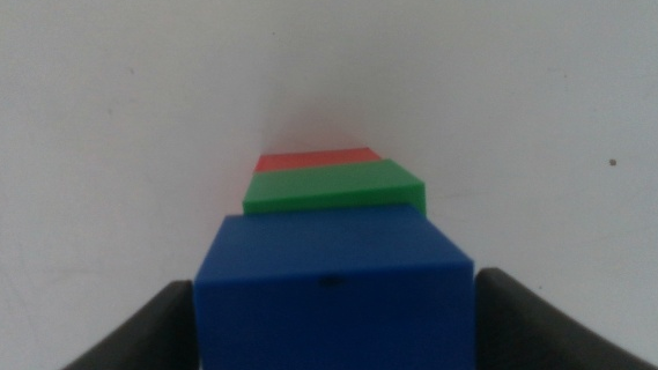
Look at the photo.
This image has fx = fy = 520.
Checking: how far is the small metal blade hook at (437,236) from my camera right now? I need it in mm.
I'd need a view that shows the small metal blade hook, and this one doesn't.
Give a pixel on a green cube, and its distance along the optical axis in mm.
(335,187), 180 millimeters
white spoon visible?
nope
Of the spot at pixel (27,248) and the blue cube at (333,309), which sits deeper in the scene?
the spot at pixel (27,248)
